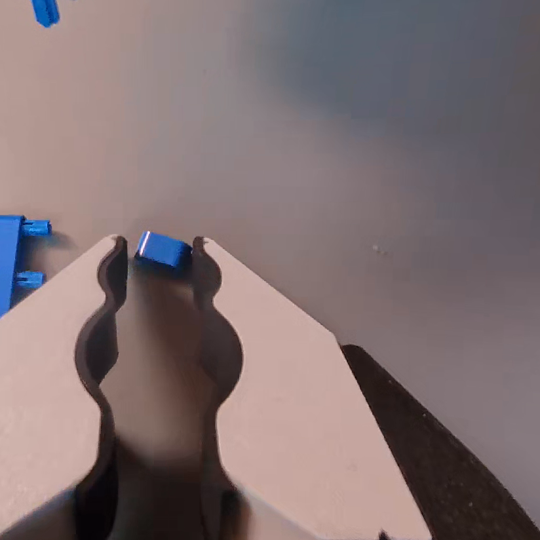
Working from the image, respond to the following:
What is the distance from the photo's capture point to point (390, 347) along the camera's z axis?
0.512ft

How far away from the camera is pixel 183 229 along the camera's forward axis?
0.518 ft

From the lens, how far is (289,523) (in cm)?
6.6

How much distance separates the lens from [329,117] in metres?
0.177

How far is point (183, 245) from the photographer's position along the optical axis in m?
0.150

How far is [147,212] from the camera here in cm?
15.8
